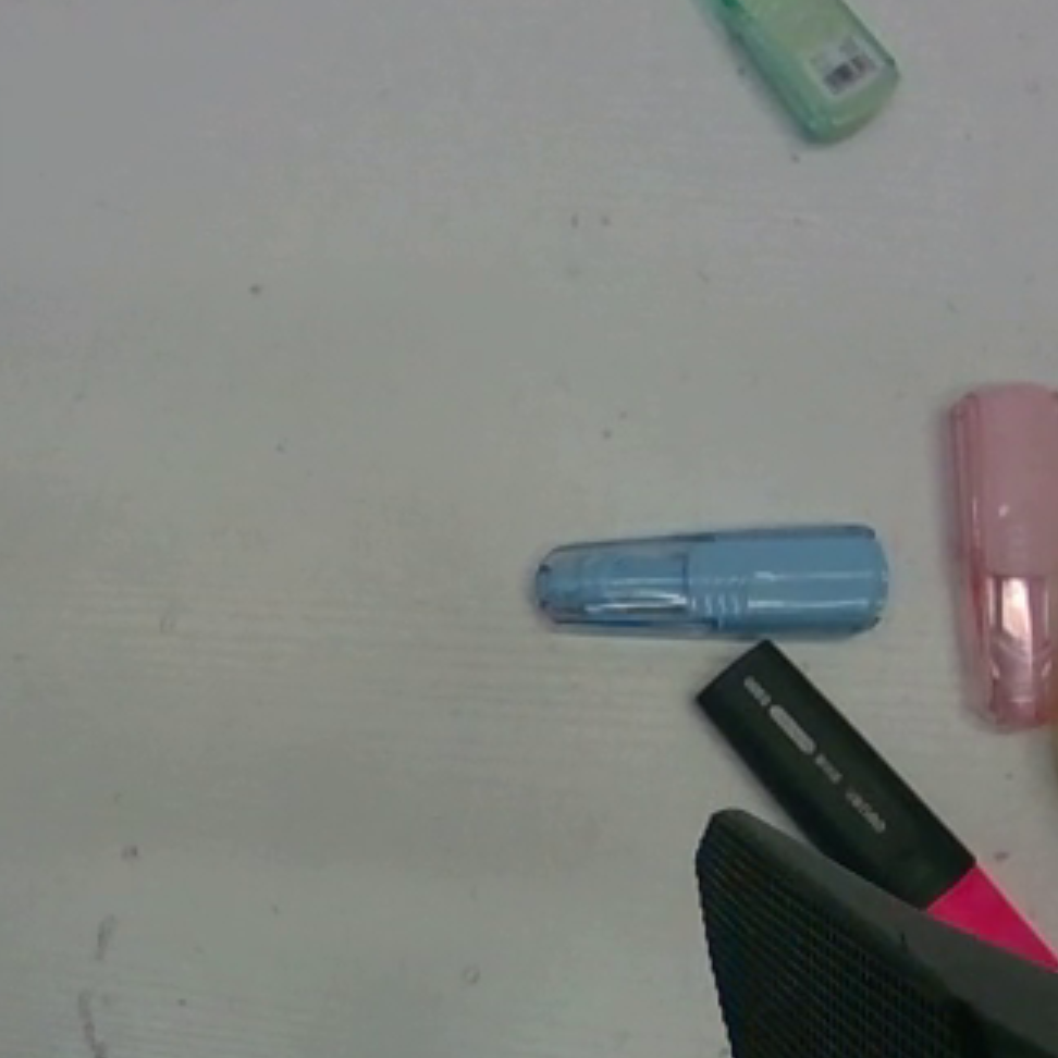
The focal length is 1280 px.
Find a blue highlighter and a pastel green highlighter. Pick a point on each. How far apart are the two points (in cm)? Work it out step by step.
Blue highlighter: at (814, 579), depth ≈ 31.0 cm
Pastel green highlighter: at (814, 50), depth ≈ 32.5 cm
Offset in the image plane ≈ 13.8 cm
Depth offset = 32.5 - 31.0 = 1.5 cm
Distance = √(offset in the image plane² + depth offset²) = √(13.8² + 1.5²) = 13.9 cm
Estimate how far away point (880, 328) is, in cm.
32.8
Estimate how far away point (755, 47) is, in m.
0.33
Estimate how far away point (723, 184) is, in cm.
33.5
